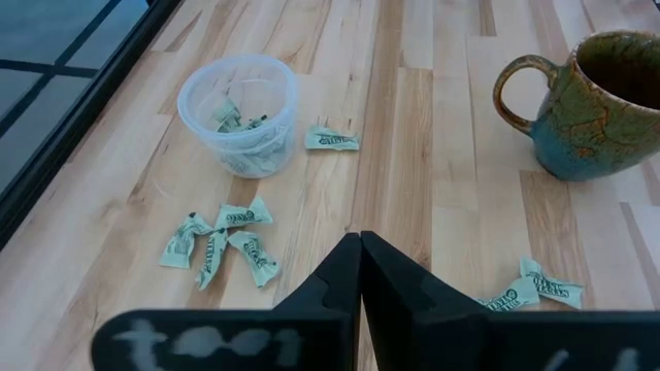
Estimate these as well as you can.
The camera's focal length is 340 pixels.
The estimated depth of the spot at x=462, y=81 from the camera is 41.0 cm.
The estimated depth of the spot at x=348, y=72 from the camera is 42.6 cm.
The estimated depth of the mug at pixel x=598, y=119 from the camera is 25.2 cm.
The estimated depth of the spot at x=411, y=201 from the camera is 32.5 cm.
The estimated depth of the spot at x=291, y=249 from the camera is 30.3 cm.
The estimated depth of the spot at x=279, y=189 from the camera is 33.7 cm.
